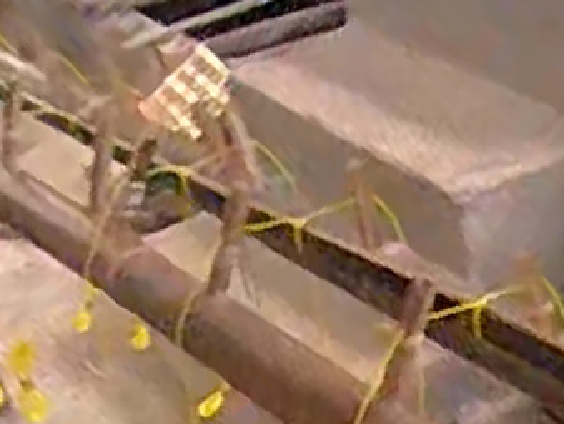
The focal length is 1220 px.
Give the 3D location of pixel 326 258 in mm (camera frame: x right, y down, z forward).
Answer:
(34, 36, 940)

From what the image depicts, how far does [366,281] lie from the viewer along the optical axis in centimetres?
98.0

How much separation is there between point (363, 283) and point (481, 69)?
1.008 metres

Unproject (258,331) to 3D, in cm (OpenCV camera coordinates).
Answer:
(-1.7, 8.8, 90.7)

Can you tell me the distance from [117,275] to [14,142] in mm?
213

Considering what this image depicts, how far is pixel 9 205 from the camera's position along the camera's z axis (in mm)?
1085

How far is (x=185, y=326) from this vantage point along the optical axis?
89.5 cm

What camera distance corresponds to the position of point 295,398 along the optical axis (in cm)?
99.5

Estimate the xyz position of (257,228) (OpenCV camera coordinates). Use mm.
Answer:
(-18, 12, 882)

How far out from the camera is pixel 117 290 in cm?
110.7

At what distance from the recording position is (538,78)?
1.921 meters

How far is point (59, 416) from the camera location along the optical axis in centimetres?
203.9

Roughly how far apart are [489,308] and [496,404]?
8.1 cm

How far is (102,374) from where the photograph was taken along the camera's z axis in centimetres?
200.2

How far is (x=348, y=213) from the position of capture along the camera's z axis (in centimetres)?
92.0
